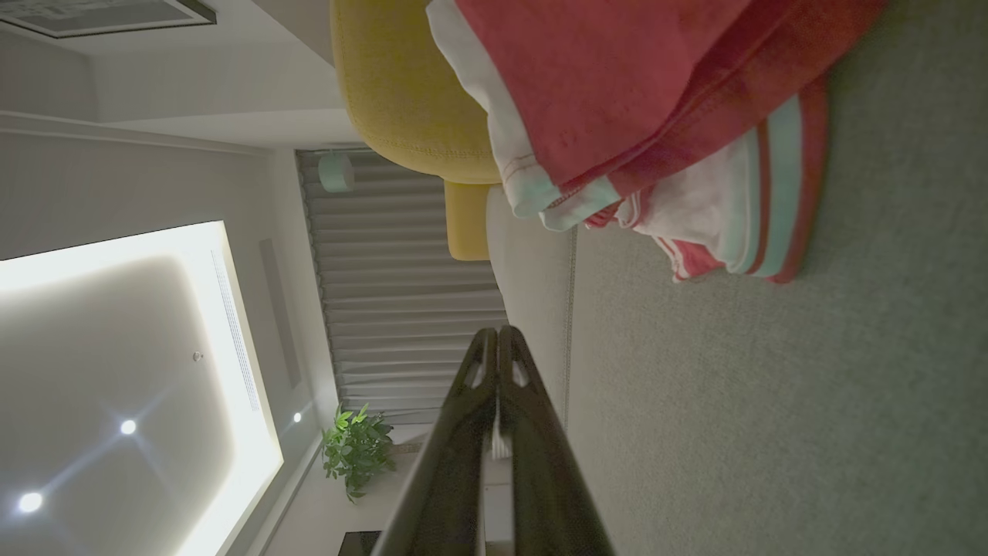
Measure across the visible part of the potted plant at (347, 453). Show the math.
Actual size ≈ 69.6 cm
Endpoints: (326, 471), (384, 424)
Size in the image = √((384 − 326)² + (471 − 424)²) = 75 px
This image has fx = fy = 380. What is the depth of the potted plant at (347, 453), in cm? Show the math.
Distance from the camera = focal length × actual size / size in the image = 380 × 69.6 / 75 = 352.6 cm
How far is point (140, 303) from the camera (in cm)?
218.8
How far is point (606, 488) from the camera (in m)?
0.319
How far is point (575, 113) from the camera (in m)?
0.135
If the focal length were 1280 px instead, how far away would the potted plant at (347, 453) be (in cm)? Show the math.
Distance from the camera = focal length × actual size / size in the image = 1280 × 69.6 / 75 = 1187.8 cm
